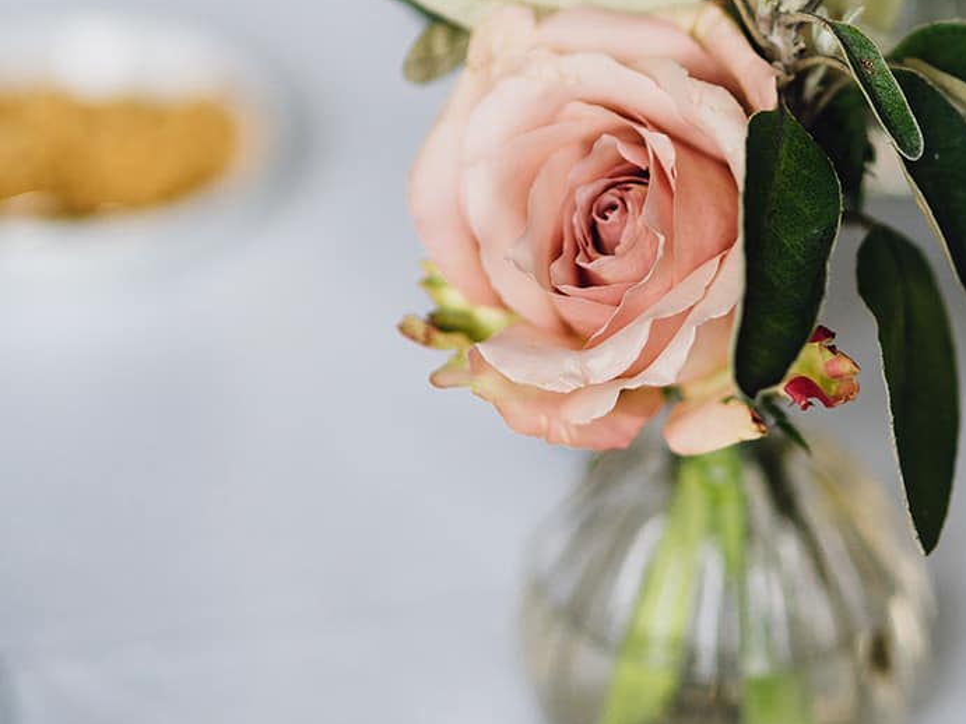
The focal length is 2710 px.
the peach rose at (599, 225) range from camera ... 17.5 inches
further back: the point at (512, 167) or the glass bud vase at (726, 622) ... the glass bud vase at (726, 622)
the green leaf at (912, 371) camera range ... 17.7 inches
